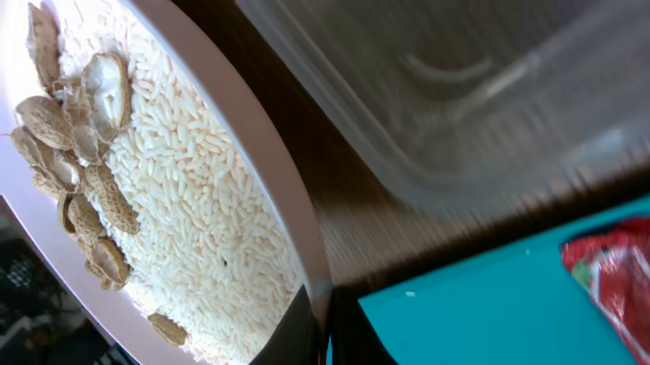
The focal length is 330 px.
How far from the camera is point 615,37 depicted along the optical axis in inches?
5.58

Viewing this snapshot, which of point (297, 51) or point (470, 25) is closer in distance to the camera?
point (470, 25)

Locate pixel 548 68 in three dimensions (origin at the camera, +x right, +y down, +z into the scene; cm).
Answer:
(10.4, -5.4, 15.2)

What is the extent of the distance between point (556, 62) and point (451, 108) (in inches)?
1.93

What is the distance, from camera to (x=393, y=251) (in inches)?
8.10

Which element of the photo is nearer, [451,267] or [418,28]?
[418,28]

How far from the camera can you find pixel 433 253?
0.198m

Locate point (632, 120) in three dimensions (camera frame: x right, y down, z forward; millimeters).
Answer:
(140, -29, 149)

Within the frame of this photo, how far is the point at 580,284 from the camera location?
0.547ft

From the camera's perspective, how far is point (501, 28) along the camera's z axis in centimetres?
15.3

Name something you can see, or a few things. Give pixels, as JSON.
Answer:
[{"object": "pinkish plate", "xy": [266, 172]}]

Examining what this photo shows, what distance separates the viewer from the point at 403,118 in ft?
0.588

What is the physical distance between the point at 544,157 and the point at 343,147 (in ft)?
0.343

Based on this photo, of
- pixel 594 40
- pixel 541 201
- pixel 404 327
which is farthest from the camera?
pixel 404 327

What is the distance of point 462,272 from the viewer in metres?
0.189

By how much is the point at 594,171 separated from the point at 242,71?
0.197m

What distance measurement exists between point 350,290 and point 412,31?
16.3 cm

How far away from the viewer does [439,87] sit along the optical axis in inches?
6.65
